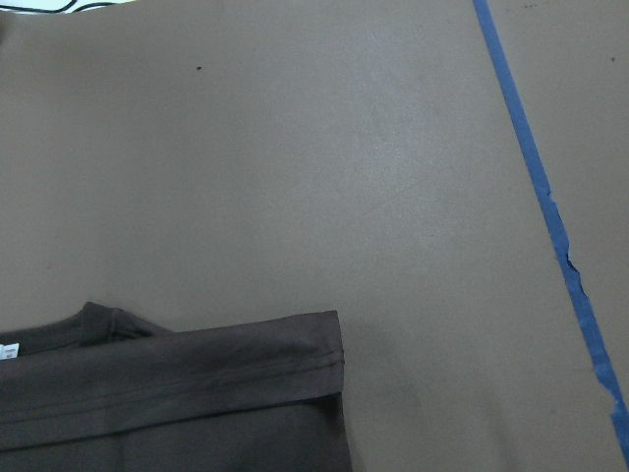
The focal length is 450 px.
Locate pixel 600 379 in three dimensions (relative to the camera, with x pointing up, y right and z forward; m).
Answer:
(-0.081, 0.160, 0.253)

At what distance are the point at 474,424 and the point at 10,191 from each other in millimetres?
341

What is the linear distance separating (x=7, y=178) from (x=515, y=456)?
0.375 meters

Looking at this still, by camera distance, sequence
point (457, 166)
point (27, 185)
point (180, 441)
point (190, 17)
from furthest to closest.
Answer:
point (190, 17) > point (27, 185) > point (457, 166) > point (180, 441)

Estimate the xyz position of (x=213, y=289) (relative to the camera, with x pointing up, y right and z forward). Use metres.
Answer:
(-0.035, -0.065, 0.288)

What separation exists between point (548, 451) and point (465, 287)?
97 mm

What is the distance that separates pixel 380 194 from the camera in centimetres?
29.9

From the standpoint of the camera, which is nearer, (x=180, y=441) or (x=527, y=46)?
(x=180, y=441)

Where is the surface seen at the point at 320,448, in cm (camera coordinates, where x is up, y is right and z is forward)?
(-11.9, 0.3, 25.3)

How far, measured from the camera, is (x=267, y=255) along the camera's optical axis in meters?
0.292

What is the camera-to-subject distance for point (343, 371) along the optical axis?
265mm

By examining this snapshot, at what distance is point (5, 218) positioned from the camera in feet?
1.034

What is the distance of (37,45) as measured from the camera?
1.188 ft

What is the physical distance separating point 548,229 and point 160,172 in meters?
0.259

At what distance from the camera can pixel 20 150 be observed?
13.08 inches

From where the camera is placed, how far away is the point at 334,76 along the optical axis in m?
0.332

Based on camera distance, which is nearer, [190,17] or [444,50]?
[444,50]

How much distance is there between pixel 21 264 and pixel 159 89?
0.510ft

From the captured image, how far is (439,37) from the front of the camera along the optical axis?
0.335 metres

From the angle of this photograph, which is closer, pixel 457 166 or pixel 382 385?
pixel 382 385

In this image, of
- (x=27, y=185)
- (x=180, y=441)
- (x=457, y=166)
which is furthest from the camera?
(x=27, y=185)

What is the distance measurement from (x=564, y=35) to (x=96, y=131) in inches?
13.66

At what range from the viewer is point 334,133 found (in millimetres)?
317
